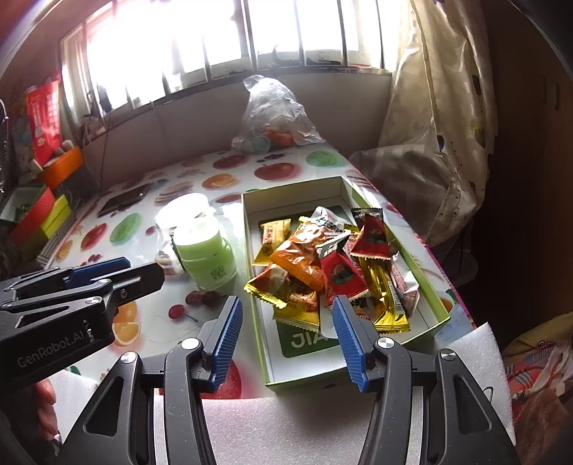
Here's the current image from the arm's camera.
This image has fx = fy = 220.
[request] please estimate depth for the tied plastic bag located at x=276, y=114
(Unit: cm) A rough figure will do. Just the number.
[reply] 45
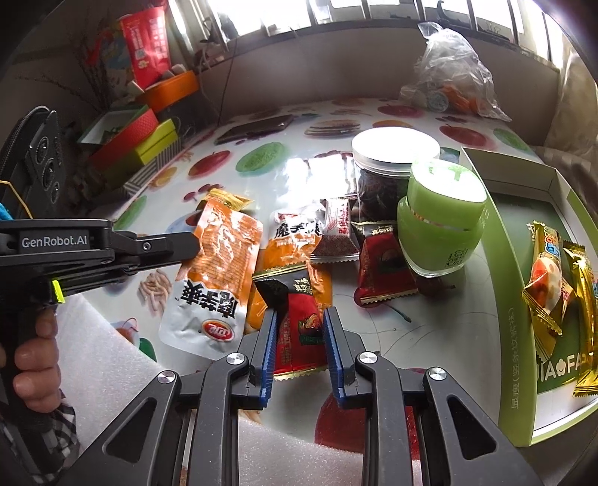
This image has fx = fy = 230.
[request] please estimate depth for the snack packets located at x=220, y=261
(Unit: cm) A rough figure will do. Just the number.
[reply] 15
